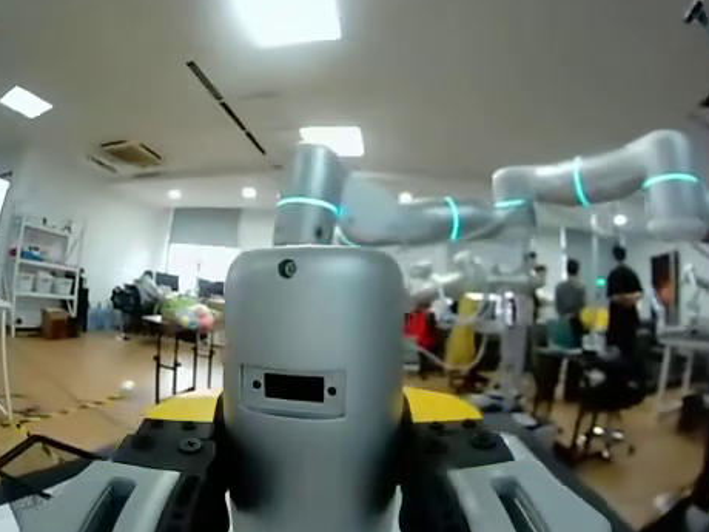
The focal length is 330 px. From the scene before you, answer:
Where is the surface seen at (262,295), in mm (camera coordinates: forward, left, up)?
(73, 21, -7)

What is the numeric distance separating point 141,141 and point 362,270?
13.660 ft

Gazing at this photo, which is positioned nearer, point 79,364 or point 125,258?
point 79,364

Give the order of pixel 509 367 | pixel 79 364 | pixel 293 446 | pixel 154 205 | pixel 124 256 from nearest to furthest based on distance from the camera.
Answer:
pixel 293 446, pixel 509 367, pixel 79 364, pixel 124 256, pixel 154 205

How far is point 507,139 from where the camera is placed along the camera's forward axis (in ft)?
9.499

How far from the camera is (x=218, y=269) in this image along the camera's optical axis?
5095 mm

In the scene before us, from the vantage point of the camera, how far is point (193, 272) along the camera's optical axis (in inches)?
201.21

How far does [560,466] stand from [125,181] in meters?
5.671

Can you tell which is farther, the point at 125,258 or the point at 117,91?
the point at 125,258

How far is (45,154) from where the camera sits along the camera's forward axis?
2.756 meters

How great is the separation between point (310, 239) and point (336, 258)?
422 millimetres

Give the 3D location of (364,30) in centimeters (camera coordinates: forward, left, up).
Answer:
(171.6, -10.7, 151.8)

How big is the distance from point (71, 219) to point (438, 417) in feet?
17.341

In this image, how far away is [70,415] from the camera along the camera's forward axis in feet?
4.496

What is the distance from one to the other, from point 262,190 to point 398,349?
4.910 m

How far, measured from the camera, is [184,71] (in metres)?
2.004

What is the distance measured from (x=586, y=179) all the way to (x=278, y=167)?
3.959 m

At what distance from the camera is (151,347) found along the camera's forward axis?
152.37 inches

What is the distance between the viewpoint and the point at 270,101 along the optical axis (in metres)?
2.547

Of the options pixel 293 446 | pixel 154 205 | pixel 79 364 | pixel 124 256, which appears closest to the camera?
pixel 293 446

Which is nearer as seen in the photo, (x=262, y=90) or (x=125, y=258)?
(x=262, y=90)

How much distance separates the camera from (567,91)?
195.7 centimetres

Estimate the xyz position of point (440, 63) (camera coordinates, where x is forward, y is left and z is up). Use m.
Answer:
(1.988, -0.660, 1.444)
